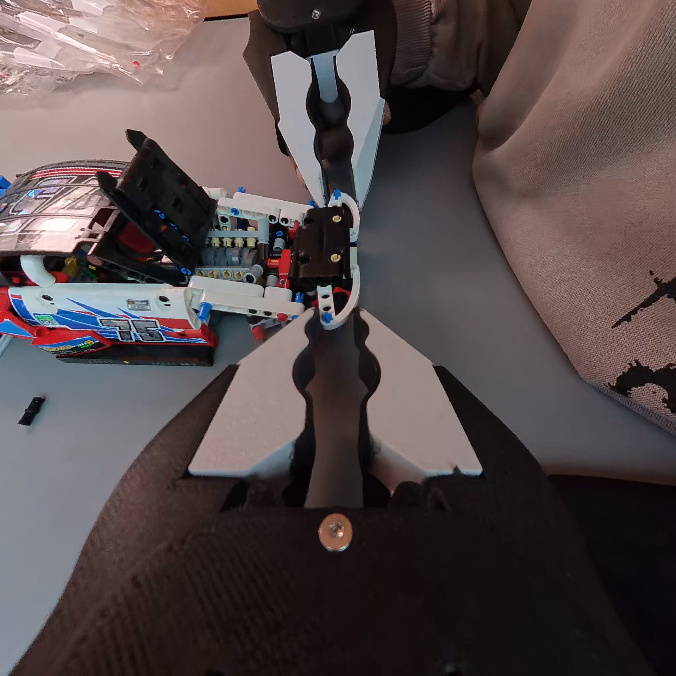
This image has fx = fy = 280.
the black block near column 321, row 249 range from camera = 15.5 cm
